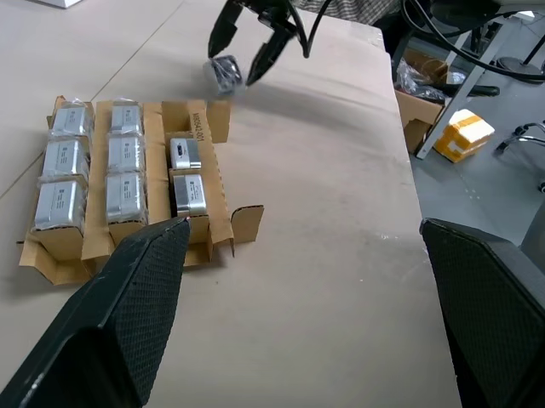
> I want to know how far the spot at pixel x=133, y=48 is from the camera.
around 49.5cm
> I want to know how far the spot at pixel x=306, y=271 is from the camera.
around 29.4cm
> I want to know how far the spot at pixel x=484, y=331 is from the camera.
around 7.1cm
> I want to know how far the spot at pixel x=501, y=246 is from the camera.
around 7.2cm
